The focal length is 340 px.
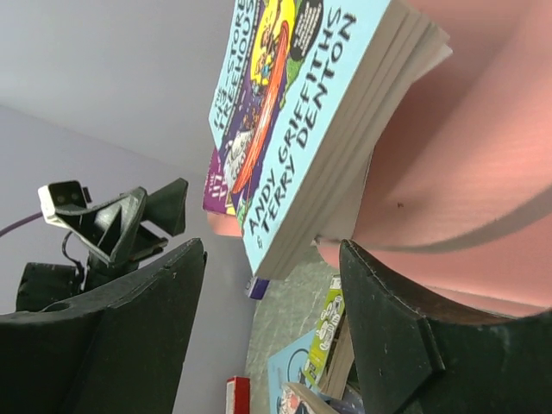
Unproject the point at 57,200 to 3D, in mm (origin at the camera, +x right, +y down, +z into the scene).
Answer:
(-270, -5, 402)

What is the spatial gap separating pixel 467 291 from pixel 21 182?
905 mm

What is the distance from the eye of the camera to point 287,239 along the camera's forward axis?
0.513 ft

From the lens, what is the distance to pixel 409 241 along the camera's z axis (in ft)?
0.482

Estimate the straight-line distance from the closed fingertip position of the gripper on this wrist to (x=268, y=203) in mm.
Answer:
26

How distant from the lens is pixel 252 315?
98.2 cm

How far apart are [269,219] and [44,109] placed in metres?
0.845

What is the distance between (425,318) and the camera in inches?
2.51

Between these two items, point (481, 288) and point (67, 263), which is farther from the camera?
point (67, 263)

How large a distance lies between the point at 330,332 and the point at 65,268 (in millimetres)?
406

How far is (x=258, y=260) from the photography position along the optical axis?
0.545ft

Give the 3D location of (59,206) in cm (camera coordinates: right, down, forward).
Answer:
(-25.2, 0.2, 37.8)

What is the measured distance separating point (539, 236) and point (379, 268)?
8.43 inches

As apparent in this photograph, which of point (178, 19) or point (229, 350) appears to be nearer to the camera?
point (178, 19)

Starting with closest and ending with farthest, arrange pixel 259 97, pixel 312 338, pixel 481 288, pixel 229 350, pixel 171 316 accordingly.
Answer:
pixel 171 316, pixel 259 97, pixel 481 288, pixel 312 338, pixel 229 350

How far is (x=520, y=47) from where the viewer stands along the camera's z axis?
0.412 ft

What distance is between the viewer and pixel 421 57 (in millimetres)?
117

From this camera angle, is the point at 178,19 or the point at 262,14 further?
the point at 178,19

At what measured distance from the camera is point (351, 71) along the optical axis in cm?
11.9

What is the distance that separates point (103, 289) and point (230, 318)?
2.989 feet

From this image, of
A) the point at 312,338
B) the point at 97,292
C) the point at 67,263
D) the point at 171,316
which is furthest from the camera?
the point at 67,263

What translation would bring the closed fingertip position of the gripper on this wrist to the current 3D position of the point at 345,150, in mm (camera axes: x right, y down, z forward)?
(30, -40, -16)

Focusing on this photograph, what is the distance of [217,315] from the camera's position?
0.930m

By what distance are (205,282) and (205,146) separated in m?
0.372

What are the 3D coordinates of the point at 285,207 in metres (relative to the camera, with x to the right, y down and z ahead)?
(0.001, 0.001, 0.150)

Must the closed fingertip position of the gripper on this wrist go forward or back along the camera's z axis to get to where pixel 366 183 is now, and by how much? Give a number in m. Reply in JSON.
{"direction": "forward", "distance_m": 0.029}

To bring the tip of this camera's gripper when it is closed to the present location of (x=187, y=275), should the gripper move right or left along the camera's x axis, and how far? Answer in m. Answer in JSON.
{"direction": "left", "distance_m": 0.030}
